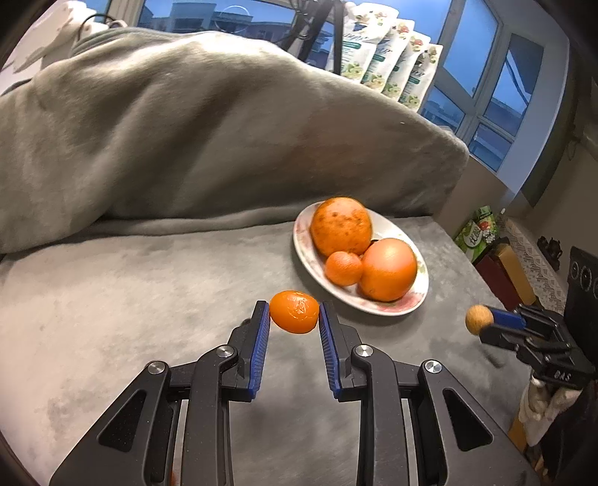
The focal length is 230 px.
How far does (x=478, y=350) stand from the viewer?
0.215 meters

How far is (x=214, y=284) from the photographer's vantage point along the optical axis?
20.4cm

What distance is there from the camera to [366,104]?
0.221 meters

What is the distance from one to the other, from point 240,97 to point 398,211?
1.124 feet

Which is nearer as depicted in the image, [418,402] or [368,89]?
[418,402]

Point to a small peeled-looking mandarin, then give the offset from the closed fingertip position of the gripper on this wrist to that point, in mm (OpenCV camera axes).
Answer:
(294, 312), offset (0, -2, -17)

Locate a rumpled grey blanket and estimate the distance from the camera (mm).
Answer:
(206, 131), 186 mm

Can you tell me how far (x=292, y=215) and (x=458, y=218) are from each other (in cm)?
61.5

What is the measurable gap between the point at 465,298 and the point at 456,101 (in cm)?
171.1

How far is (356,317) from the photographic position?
0.221m

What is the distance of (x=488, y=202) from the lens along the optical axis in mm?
624

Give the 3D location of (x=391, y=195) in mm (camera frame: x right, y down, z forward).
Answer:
(165, -91, 361)

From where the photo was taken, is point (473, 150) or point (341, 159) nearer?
point (341, 159)

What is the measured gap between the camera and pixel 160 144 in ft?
0.537

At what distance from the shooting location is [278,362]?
16.9cm

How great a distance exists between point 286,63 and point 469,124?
205.0cm

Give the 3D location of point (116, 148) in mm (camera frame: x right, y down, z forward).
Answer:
(-153, -86, 139)

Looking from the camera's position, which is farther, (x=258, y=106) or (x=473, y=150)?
(x=473, y=150)

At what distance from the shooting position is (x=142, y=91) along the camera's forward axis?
0.402ft

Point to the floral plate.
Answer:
(389, 307)
